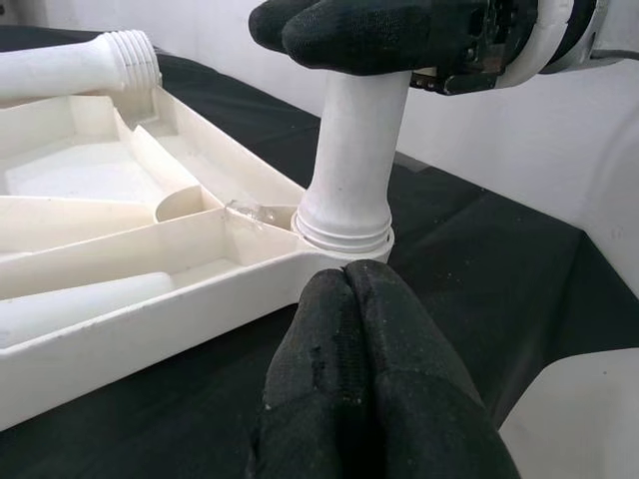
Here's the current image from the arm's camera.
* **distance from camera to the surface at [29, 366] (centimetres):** 13.6
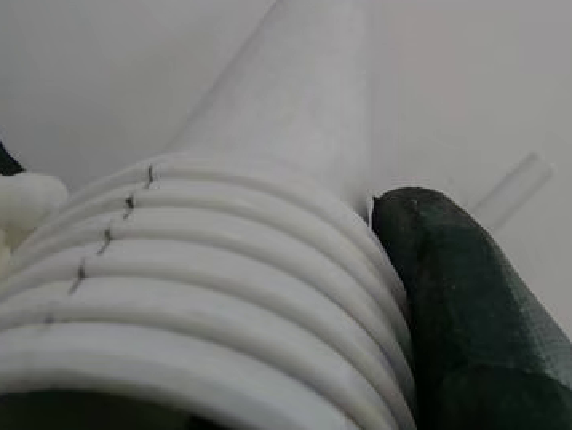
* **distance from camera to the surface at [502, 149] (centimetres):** 71.2
